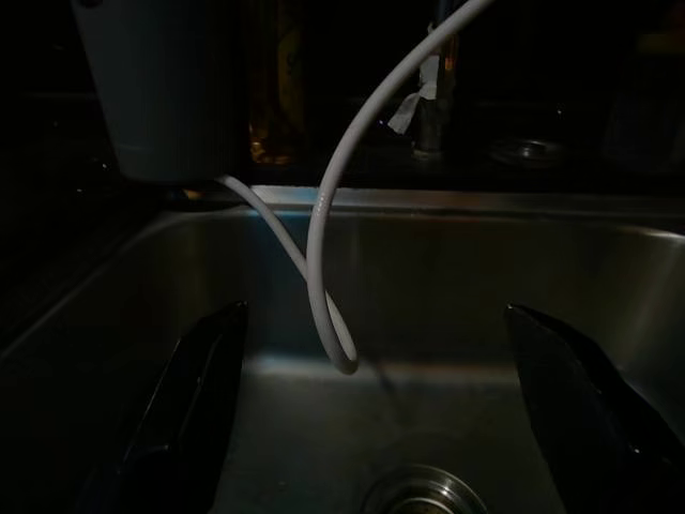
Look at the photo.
Question: Which of point 270,122 or point 553,431 is the shorter distance from the camera?
Answer: point 553,431

Question: Determine the distance from point 270,122 to point 384,391. A rough figure will do.
Answer: 29 cm

Question: I'd like the distance from the camera to point 415,356. A rough figure will do.
Answer: 46 cm

Question: how far away is point 6,331 from the camera in this shot
A rough figure will do.
Answer: 23 cm

Question: Find the depth of point 647,336. A rough figure will do.
Answer: 39 cm

Question: What's the camera depth reading for point 146,182? A rough figure will do.
Answer: 38 cm

Question: distance camera point 384,391
A rough figure will do.
Answer: 45 cm

